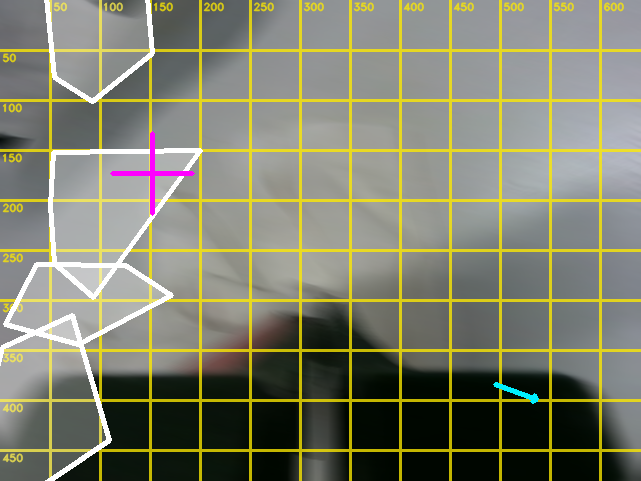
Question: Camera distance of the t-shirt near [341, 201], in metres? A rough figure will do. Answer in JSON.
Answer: {"estimate_m": 0.24}

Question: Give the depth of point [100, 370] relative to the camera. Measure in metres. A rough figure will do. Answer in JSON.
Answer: {"estimate_m": 0.36}

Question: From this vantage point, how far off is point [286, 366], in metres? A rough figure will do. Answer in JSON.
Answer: {"estimate_m": 0.08}

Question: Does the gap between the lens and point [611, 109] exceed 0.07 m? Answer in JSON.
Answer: {"estimate": true}

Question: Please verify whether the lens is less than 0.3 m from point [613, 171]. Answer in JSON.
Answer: {"estimate": true}

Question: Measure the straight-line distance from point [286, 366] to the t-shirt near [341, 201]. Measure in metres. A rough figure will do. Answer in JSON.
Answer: {"estimate_m": 0.17}

